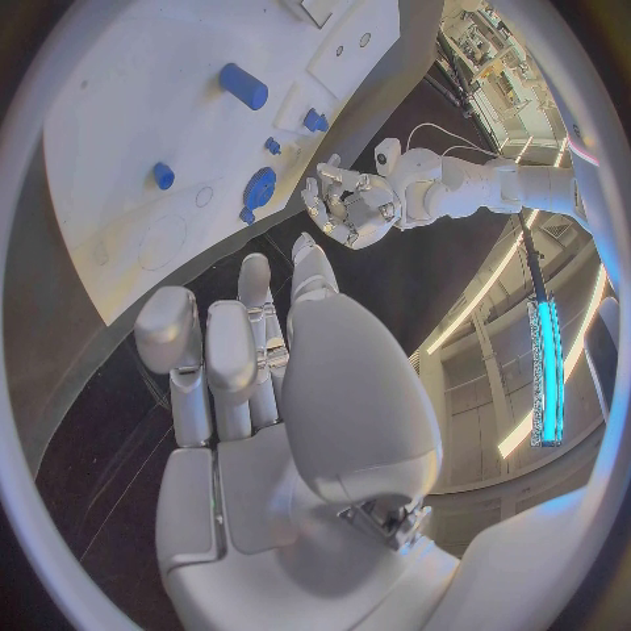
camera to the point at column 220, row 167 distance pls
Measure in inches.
Close to 5.9in.
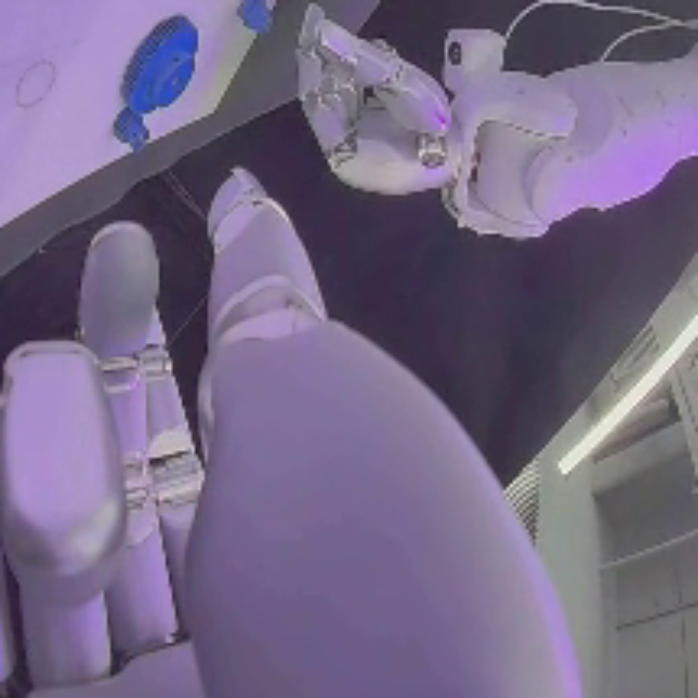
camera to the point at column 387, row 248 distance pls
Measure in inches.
Close to 45.2in.
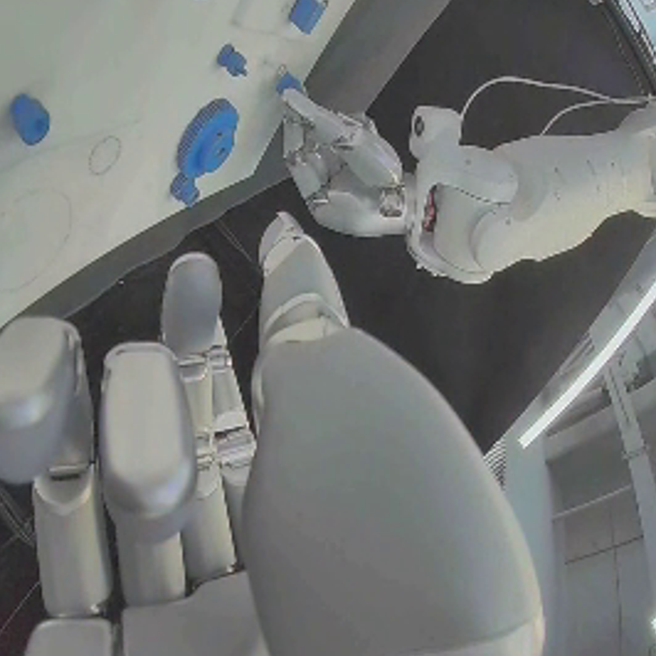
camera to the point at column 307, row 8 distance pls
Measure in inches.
Close to 8.2in.
